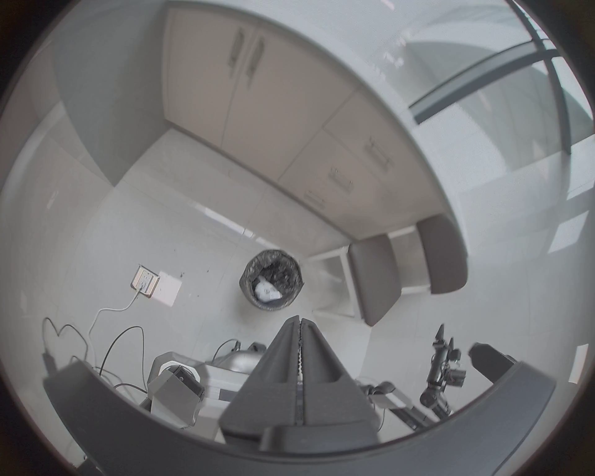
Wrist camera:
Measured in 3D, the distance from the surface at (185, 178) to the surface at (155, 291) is 23.8 inches.
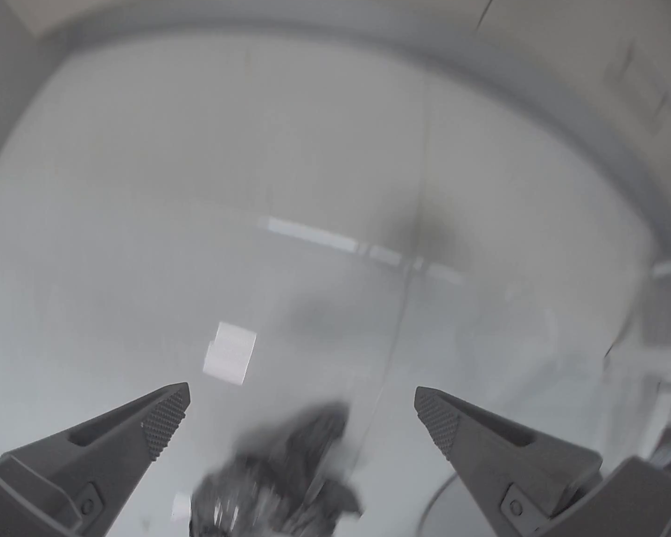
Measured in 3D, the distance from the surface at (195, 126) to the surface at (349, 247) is 9.5 inches.
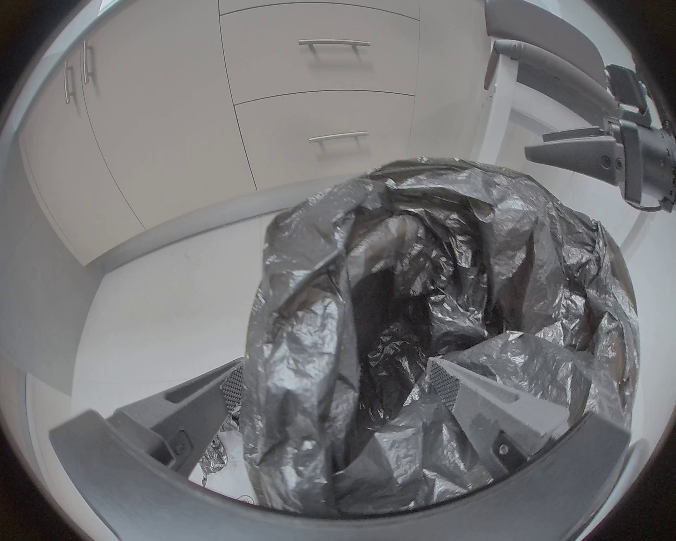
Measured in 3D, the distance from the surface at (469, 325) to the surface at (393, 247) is 2.9 inches.
